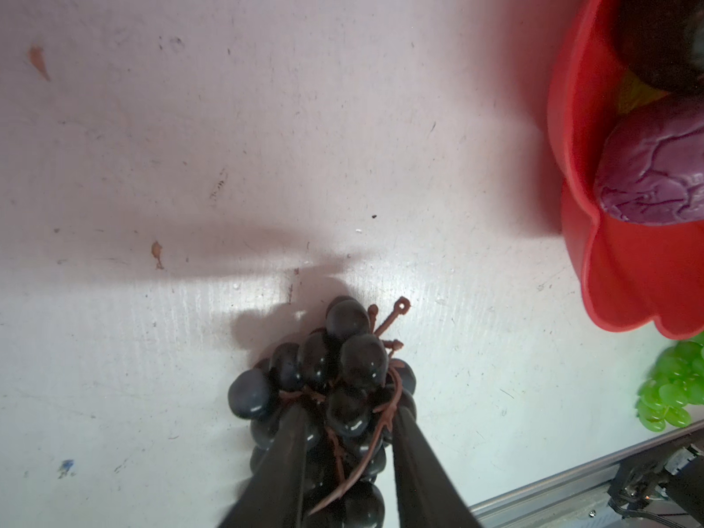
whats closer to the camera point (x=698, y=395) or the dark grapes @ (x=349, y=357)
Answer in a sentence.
Comparing point (x=698, y=395) with the dark grapes @ (x=349, y=357), the nearer to the camera is the dark grapes @ (x=349, y=357).
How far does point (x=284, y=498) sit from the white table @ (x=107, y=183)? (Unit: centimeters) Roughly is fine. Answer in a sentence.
Taking depth into account, the white table @ (x=107, y=183) and point (x=284, y=498) are 11 centimeters apart.
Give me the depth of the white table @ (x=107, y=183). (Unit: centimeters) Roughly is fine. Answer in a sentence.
The distance from the camera to the white table @ (x=107, y=183) is 10 centimeters.
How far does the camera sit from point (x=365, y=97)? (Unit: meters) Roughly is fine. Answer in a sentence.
The estimated depth of point (x=365, y=97) from the camera is 0.12 meters.
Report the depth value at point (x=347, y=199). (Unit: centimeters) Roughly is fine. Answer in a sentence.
The depth of point (x=347, y=199) is 13 centimeters.
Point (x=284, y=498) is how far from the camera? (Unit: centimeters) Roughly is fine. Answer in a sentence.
The distance from the camera to point (x=284, y=498) is 7 centimeters.
